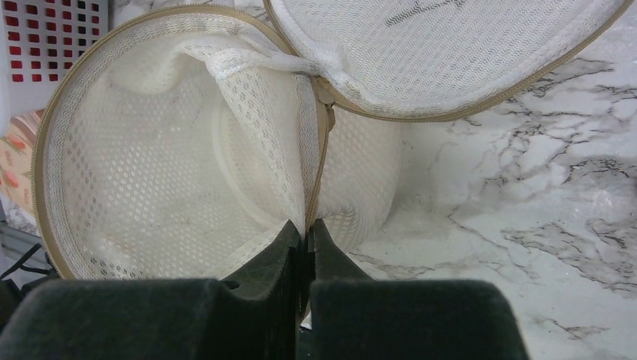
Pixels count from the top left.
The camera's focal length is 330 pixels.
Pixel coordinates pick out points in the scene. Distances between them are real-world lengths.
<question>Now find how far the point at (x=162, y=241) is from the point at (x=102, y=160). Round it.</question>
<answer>~0.05 m</answer>
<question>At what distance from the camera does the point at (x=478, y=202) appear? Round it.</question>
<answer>Somewhere near 0.20 m.</answer>
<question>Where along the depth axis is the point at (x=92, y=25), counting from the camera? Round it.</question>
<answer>0.30 m or so.</answer>
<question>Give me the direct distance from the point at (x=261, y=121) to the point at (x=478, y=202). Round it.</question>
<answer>About 0.14 m.</answer>
